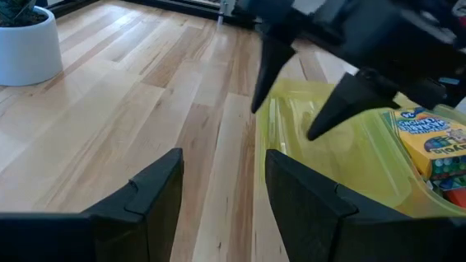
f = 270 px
By how much, and which way, is the white pot @ column 15, row 52 off to the side of the gripper? Give it in millimetres.
Answer: left: 230 mm
By how much, and which way, is the small potted spiky plant @ column 7, row 27 off to the side of the gripper? Give it in millimetres.
Answer: left: 231 mm
For the tool to point directly at the white pot @ column 15, row 52, does it move up or down in the camera picture?
Answer: up
Wrist camera view: which way, up or down, to aim the gripper at the small potted spiky plant @ column 7, row 27?
Answer: up
how far in front of the tool tip is the small potted spiky plant @ column 7, row 27, along the approach
Give it in millimetres.
Answer: 214 mm
